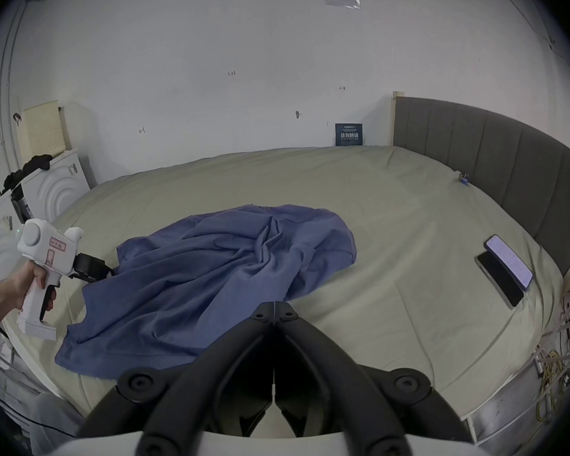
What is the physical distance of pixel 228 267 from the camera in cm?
27.9

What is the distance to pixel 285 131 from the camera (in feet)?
3.353

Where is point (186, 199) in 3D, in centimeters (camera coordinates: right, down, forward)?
(-30.3, -8.5, 54.0)

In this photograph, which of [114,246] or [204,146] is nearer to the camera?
[114,246]

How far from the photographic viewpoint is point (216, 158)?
0.921m

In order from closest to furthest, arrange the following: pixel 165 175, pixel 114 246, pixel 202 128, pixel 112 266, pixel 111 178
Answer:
1. pixel 112 266
2. pixel 114 246
3. pixel 165 175
4. pixel 202 128
5. pixel 111 178

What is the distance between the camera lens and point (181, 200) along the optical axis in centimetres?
54.2

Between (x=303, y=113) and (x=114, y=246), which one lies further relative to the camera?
(x=303, y=113)

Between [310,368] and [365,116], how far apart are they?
1.267 m

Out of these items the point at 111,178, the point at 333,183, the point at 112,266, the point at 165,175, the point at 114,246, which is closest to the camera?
the point at 112,266

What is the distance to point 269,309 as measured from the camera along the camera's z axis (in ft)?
0.329

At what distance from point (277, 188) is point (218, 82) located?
2.643ft

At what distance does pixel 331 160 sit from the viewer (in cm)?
73.3

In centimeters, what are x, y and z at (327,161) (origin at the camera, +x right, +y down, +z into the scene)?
(17.2, -26.4, 72.9)

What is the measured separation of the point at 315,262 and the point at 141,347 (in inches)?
10.89

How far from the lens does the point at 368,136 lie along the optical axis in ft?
3.468

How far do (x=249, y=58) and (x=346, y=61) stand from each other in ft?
1.765

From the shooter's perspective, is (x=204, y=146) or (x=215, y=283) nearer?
(x=215, y=283)

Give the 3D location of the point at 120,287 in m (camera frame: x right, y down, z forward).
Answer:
(-0.258, 0.097, 0.224)

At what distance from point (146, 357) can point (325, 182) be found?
22.59 inches

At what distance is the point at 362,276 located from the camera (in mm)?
288

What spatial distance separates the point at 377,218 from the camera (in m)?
0.401

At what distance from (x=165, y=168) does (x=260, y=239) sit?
2.968 ft
